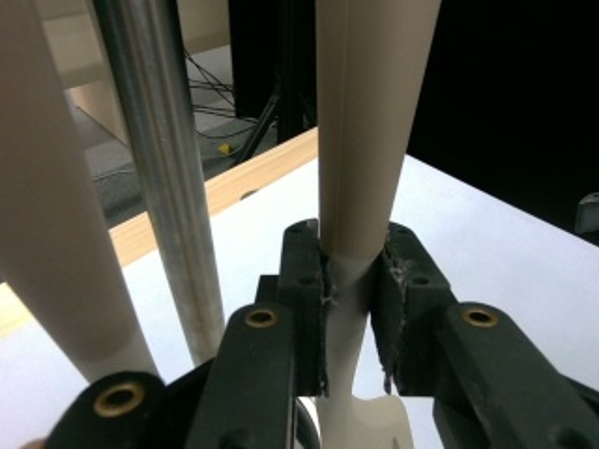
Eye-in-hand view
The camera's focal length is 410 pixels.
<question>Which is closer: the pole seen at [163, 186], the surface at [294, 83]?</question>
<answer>the pole seen at [163, 186]</answer>
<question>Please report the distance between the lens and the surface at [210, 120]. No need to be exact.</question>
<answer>77 inches</answer>
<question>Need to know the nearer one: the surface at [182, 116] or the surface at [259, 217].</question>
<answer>the surface at [182, 116]</answer>
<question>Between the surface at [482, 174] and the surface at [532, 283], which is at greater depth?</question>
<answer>the surface at [482, 174]</answer>
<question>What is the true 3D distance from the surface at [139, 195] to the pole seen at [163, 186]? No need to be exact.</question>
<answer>62 inches</answer>
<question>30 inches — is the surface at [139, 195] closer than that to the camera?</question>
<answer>no</answer>
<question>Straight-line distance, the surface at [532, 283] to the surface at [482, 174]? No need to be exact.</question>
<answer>35 inches</answer>
